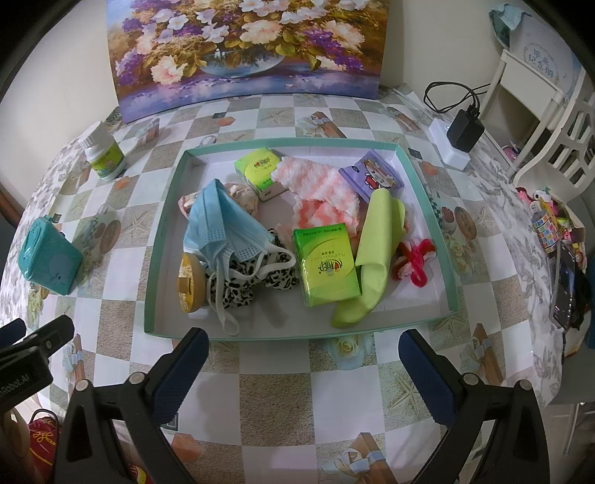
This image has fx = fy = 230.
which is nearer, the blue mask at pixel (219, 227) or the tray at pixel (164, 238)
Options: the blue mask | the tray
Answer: the blue mask
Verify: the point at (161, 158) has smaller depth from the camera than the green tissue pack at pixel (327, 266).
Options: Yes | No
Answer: No
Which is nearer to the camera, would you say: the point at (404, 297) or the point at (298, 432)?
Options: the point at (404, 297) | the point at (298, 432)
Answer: the point at (298, 432)
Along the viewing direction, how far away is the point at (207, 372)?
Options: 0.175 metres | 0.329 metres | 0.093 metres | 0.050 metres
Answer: 0.175 metres
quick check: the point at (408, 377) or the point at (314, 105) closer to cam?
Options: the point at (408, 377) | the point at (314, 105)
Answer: the point at (408, 377)
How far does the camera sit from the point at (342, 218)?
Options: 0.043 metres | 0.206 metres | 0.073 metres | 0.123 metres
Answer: 0.206 metres
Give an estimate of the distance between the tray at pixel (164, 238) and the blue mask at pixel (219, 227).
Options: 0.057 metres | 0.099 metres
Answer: 0.099 metres
